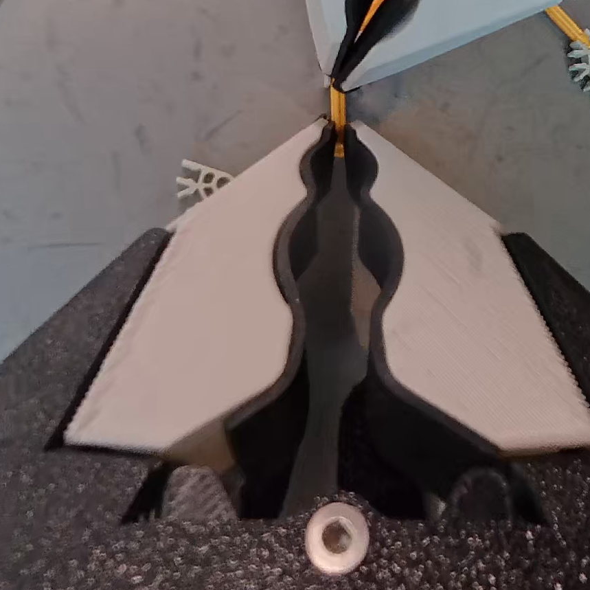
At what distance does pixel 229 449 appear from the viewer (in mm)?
72

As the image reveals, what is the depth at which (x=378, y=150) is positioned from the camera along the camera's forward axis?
0.12 meters

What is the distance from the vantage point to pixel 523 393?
71 millimetres

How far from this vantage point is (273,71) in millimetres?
146

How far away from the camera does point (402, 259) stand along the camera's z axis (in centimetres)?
9.1

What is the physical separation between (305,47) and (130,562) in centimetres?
13.2

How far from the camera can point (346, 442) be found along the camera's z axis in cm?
15.2

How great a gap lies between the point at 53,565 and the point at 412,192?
7.7 centimetres

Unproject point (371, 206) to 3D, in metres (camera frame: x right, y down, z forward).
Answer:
(0.015, -0.018, 0.103)

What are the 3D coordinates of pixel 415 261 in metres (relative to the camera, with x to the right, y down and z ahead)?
(0.020, -0.006, 0.090)

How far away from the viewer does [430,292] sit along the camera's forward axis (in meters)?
0.09

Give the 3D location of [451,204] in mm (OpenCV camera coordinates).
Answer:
(30, -18, 101)

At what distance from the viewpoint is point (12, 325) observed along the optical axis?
0.14 m

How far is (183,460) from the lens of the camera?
0.228ft
